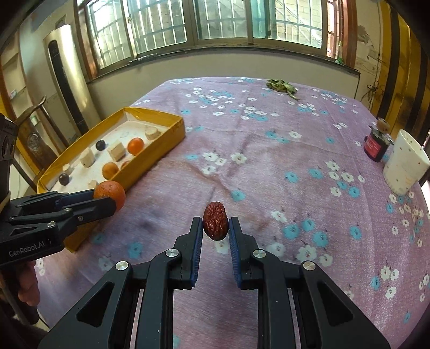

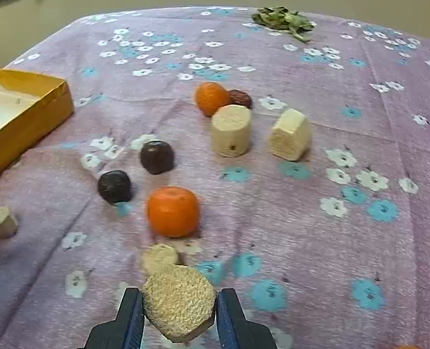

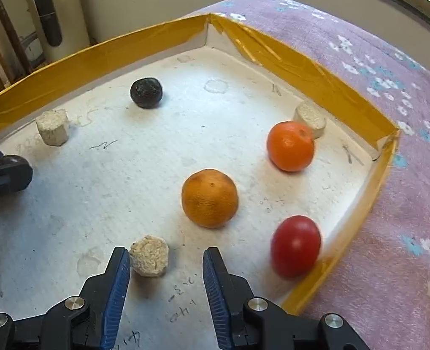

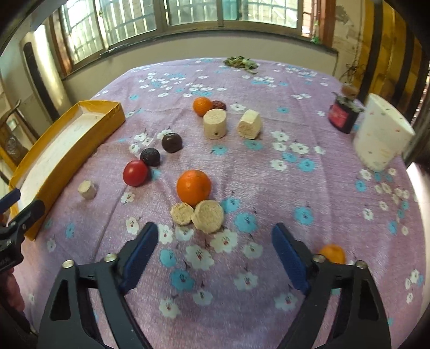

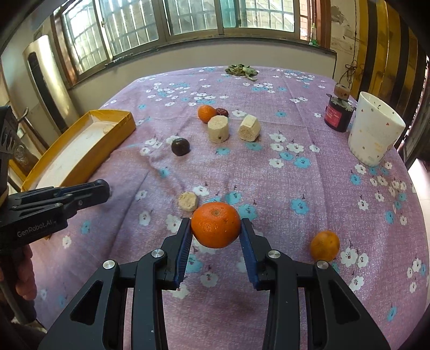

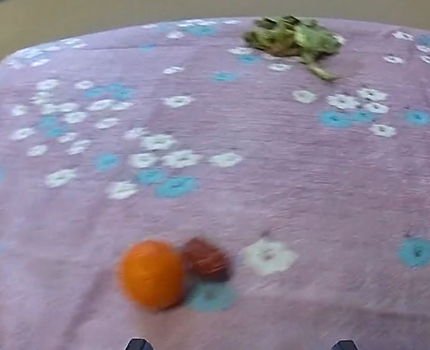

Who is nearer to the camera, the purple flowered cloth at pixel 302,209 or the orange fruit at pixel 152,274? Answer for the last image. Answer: the orange fruit
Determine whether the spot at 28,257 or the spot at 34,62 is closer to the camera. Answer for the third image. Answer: the spot at 28,257
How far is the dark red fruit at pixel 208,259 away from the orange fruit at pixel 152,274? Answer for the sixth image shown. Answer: 3.2 cm
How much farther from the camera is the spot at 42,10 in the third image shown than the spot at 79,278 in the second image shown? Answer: 94.3 cm
